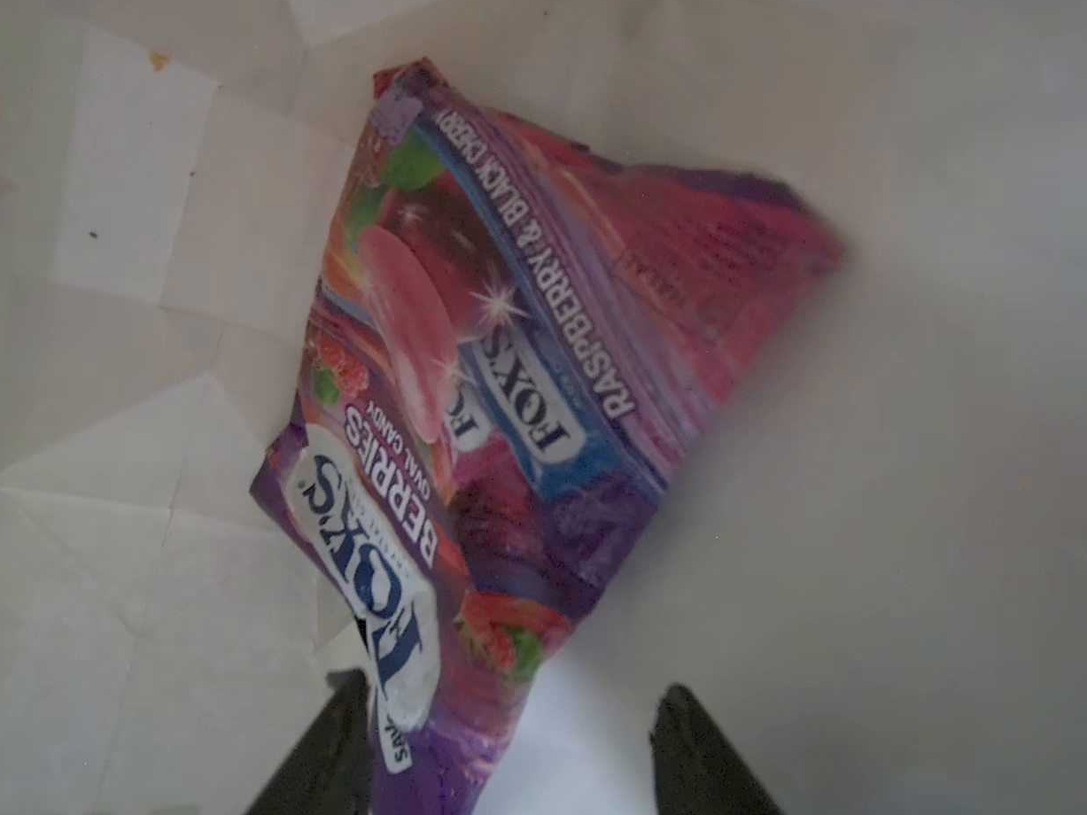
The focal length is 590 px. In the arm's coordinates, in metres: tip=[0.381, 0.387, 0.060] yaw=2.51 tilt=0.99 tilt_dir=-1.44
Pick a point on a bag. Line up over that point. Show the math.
Bag: pixel (553, 297)
Going straight down, the gripper lands at: (523, 703)
Gap right in the picture ≈ 0.015 m
Gap up in the picture ≈ 0.059 m
Picture right, in the arm's axes = (cos(yaw), sin(yaw)) = (cos(2.51), sin(2.51)) = (-0.807, 0.590)
Picture up, in the arm's axes = (-sin(yaw), cos(yaw)) = (-0.590, -0.807)
Move = gap right · picture right + gap up · picture up = 0.015 · (-0.807, 0.590) + 0.059 · (-0.590, -0.807) = (-0.047, -0.039) m
New position = tip + move = (0.381, 0.387) + (-0.047, -0.039) = (0.334, 0.348) m
Length of the move = √((-0.047)² + (-0.039)²) = 0.061 m
Lined up before the move (within 0.02 m)? 0.061 ≥ 0.02, so no
